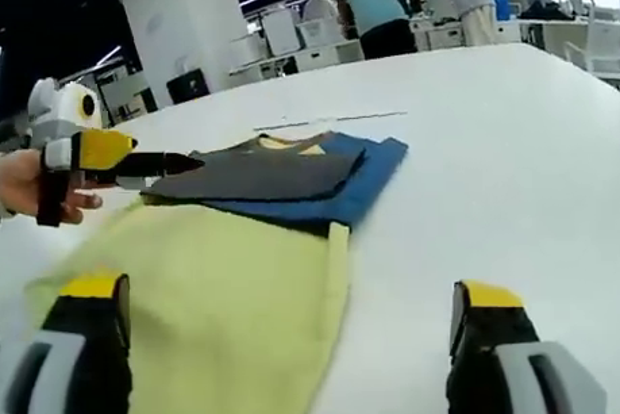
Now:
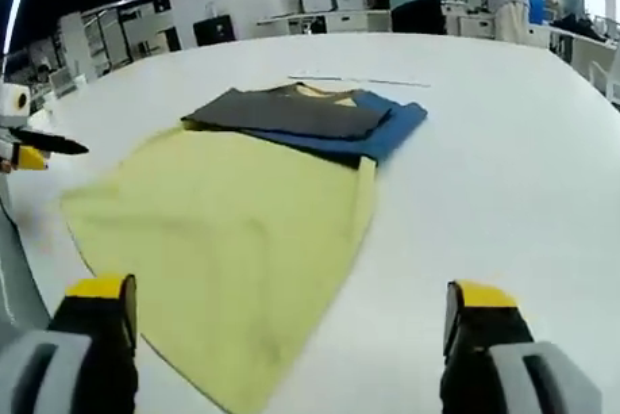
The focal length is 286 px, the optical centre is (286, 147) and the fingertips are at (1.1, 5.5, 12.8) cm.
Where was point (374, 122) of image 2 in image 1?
[345, 171]
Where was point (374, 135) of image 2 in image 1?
[347, 188]
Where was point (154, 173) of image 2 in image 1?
[110, 260]
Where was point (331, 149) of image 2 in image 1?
[296, 216]
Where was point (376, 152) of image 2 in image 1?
[349, 212]
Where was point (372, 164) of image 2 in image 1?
[344, 230]
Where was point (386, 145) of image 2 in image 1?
[363, 197]
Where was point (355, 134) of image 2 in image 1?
[324, 192]
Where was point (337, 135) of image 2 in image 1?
[302, 196]
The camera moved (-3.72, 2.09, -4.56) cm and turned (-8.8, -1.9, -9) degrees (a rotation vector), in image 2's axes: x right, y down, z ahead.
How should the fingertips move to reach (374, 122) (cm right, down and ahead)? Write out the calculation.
Same point in image 1: (345, 171)
Lens distortion: too large to triangulate
Estimated depth ≈ 33.1 cm
Right of the camera ≈ 10.6 cm
Down from the camera ≈ -3.0 cm
Offset = (right, down, depth) - fingertips = (10.6, -3.0, 33.1) - (1.1, 5.5, 12.8) = (9.5, -8.5, 20.3) cm
Between the fingers? no
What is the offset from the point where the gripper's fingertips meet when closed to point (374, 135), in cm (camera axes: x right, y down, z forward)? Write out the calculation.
Same point in image 1: (347, 188)
Lens distortion: too large to triangulate
Estimated depth ≈ 30.4 cm
Right of the camera ≈ 9.7 cm
Down from the camera ≈ -1.3 cm
Offset = (right, down, depth) - fingertips = (9.7, -1.3, 30.4) - (1.1, 5.5, 12.8) = (8.6, -6.8, 17.6) cm
Between the fingers? no
